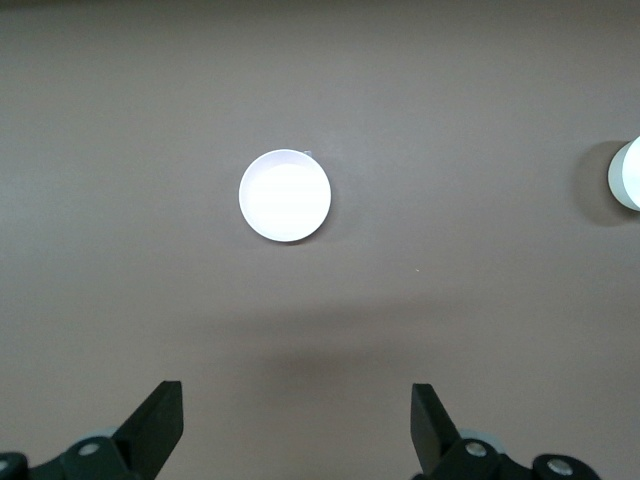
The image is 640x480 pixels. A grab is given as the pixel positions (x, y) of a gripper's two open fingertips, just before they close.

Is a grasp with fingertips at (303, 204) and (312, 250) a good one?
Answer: Yes

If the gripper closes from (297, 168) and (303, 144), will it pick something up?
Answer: Yes

